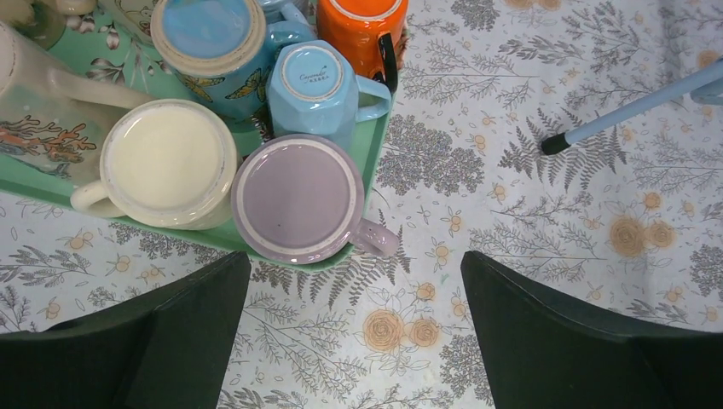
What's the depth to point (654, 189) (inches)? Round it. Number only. 16
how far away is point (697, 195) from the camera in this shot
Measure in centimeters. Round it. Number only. 42
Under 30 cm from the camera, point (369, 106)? no
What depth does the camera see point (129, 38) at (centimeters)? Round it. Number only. 38
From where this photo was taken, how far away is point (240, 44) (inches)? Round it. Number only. 10
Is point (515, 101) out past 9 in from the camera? yes
